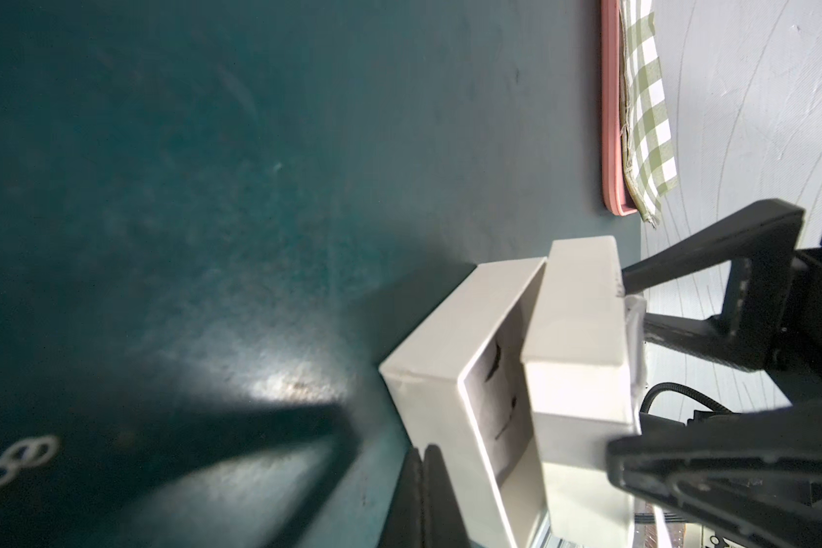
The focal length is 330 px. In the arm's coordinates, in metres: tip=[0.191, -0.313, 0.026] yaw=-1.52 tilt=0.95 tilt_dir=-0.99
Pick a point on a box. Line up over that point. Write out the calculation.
Box: pixel (574, 356)
Where the gripper would land: (380, 449)
Gap right in the picture ≈ 0.020 m
Gap up in the picture ≈ 0.033 m
Picture right, in the arm's axes = (cos(yaw), sin(yaw)) = (cos(-1.52), sin(-1.52)) = (0.051, -0.999)
Picture up, in the arm's axes = (-sin(yaw), cos(yaw)) = (0.999, 0.051)
Move = gap right * picture right + gap up * picture up = 0.020 * (0.051, -0.999) + 0.033 * (0.999, 0.051) = (0.034, -0.018) m
New position = tip + move = (0.191, -0.313) + (0.034, -0.018) = (0.225, -0.331) m
Length of the move = sqrt(0.034^2 + (-0.018)^2) = 0.038 m
Lined up already (within 0.02 m)? 0.038 >= 0.02, so no
